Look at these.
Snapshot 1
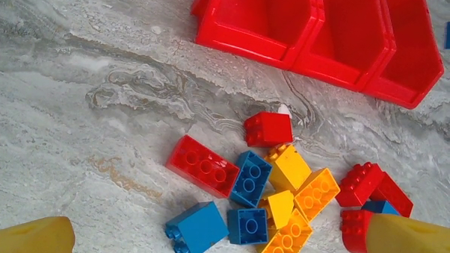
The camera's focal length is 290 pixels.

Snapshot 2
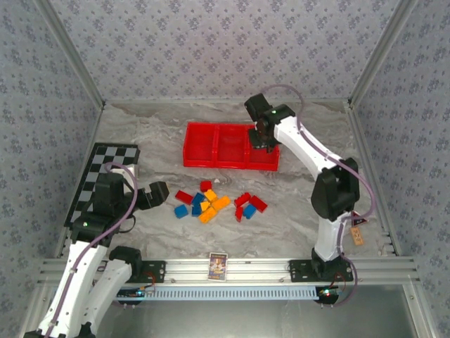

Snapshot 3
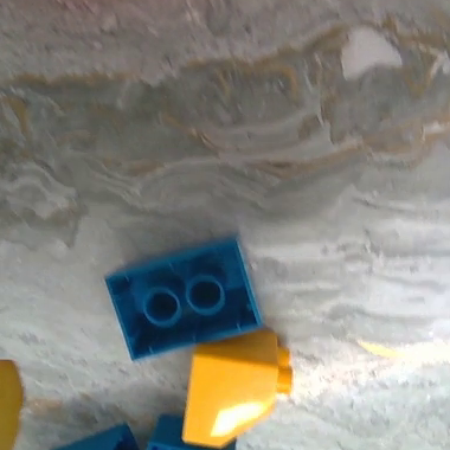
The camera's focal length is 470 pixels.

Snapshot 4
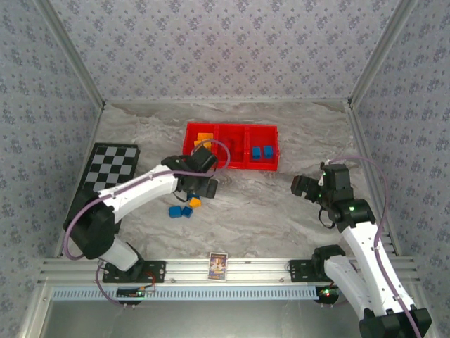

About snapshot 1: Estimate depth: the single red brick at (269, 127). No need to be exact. I'd estimate 12 inches.
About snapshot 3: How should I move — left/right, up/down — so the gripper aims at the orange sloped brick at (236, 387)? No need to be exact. That's 0 inches to the left and 2 inches down.
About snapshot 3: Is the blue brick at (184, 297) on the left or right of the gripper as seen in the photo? Left, that's it.
